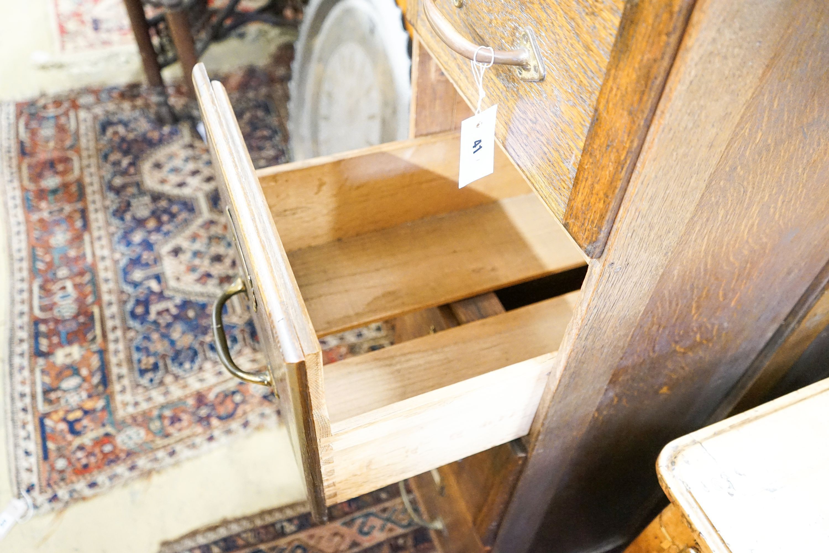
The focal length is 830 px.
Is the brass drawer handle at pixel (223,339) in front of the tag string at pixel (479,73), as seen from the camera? no
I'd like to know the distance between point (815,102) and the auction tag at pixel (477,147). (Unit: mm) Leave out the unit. 224
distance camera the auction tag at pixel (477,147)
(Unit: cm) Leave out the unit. 61.2
